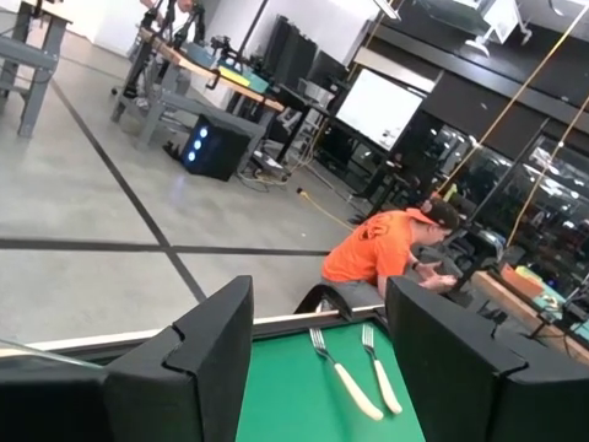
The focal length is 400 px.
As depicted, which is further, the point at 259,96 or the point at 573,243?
the point at 573,243

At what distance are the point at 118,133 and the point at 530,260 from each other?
14.511 ft

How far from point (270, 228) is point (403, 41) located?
11.883ft

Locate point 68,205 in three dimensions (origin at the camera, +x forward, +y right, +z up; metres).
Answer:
(2.073, -1.208, 0.082)

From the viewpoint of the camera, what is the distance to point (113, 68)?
4739 millimetres

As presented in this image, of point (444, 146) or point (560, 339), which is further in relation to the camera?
point (444, 146)

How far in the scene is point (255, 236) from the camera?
9.934ft

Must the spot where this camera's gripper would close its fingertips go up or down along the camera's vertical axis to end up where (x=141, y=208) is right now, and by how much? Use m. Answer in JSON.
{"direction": "up", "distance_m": 0.101}

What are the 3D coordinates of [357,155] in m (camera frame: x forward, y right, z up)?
(5.574, 0.875, 0.913)

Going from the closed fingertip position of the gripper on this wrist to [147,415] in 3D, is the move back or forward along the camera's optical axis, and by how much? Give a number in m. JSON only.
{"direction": "back", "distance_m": 0.067}

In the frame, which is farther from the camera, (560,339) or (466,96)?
(466,96)

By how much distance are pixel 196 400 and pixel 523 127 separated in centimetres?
540.8

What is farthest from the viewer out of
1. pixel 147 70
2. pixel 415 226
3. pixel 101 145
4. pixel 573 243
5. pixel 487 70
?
pixel 487 70

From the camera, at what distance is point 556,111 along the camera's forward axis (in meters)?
4.470

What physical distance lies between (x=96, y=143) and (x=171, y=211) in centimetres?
88.2

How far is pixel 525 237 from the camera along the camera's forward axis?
14.745 ft

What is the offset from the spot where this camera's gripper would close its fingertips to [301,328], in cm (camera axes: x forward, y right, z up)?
(55.7, 0.4, -16.0)

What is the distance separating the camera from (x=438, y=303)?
0.282 feet

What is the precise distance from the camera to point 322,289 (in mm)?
792

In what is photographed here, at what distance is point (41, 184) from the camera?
210.7 cm

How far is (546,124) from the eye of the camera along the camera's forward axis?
4515 mm

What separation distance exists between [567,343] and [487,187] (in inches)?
128.16

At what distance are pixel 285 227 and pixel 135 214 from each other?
56.30 inches

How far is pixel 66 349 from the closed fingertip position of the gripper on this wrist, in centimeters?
38.5

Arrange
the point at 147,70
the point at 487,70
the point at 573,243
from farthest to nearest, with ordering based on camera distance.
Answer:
the point at 487,70
the point at 573,243
the point at 147,70

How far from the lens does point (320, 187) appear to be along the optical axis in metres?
5.450

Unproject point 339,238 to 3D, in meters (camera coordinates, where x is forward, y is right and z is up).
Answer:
(4.015, 0.446, -0.180)
